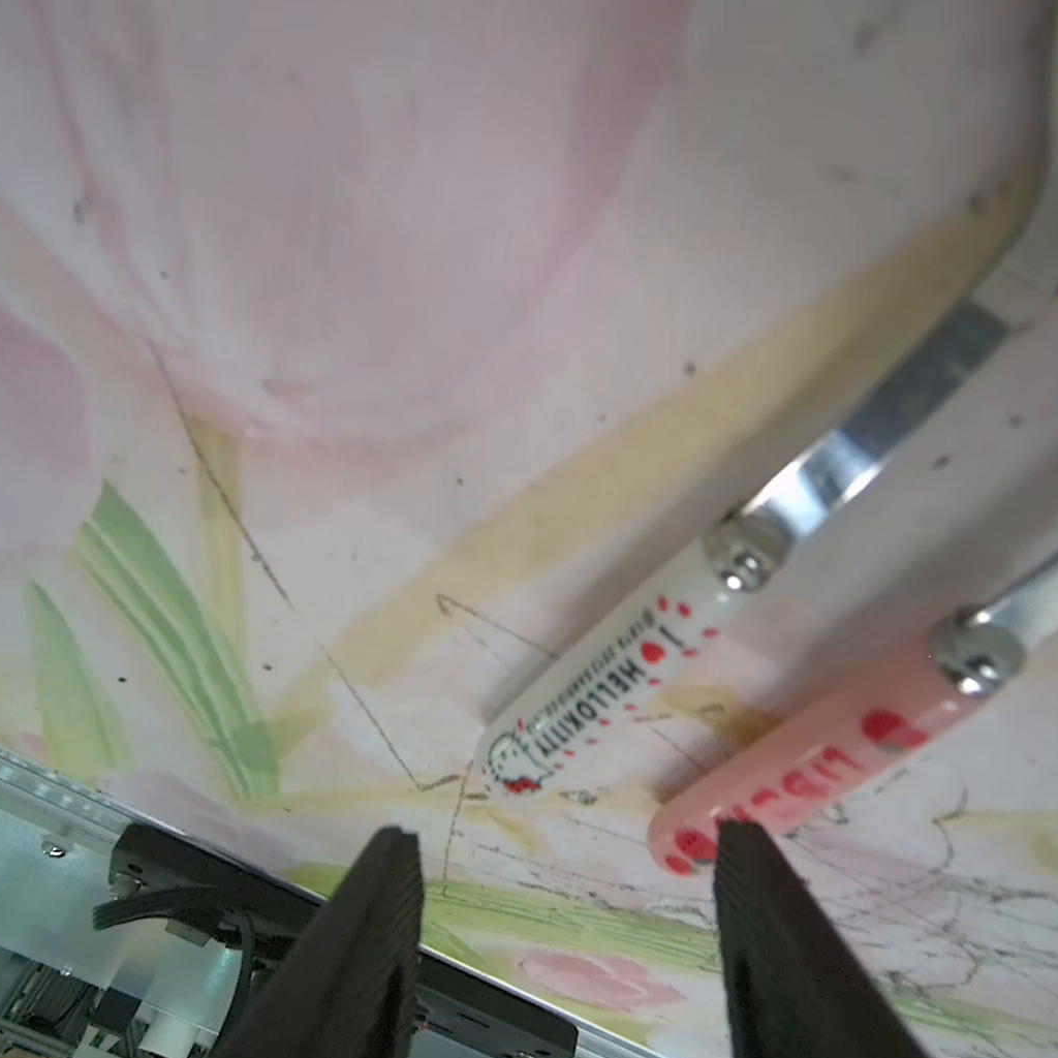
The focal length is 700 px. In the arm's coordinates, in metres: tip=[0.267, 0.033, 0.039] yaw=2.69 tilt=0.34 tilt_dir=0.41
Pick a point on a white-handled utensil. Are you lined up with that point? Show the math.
White-handled utensil: pixel (599, 717)
Where the gripper would land: (597, 735)
Error right in the picture ~ 0.000 m
Error up in the picture ~ 0.005 m
Picture right, in the arm's axes = (cos(yaw), sin(yaw)) = (cos(2.69), sin(2.69)) = (-0.900, 0.436)
Picture up, in the arm's axes = (-sin(yaw), cos(yaw)) = (-0.436, -0.900)
Move = error right * picture right + error up * picture up = 0.000 * (-0.900, 0.436) + 0.005 * (-0.436, -0.900) = (-0.002, -0.005) m
Target = tip + move = (0.267, 0.033) + (-0.002, -0.005) = (0.265, 0.028) m
Distance to move = sqrt((-0.002)**2 + (-0.005)**2) = 0.005 m
Lined up (within 0.02 m)? 0.005 < 0.02, so yes
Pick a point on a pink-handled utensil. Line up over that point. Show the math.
Pink-handled utensil: pixel (821, 769)
Where the gripper would land: (597, 735)
Error right in the picture ~ 0.032 m
Error up in the picture ~ 0.008 m (measured in the arm's xy plane; from this camera angle, the point appears below the landing spot)
Picture right, in the arm's axes = (cos(yaw), sin(yaw)) = (cos(2.69), sin(2.69)) = (-0.900, 0.436)
Picture up, in the arm's axes = (-sin(yaw), cos(yaw)) = (-0.436, -0.900)
Move = error right * picture right + error up * picture up = 0.032 * (-0.900, 0.436) + 0.008 * (-0.436, -0.900) = (-0.032, 0.007) m
Target = tip + move = (0.267, 0.033) + (-0.032, 0.007) = (0.235, 0.040) m
Distance to move = sqrt((-0.032)**2 + 0.007**2) = 0.033 m
Lined up before moving (within 0.02 m)? 0.033 >= 0.02, so no
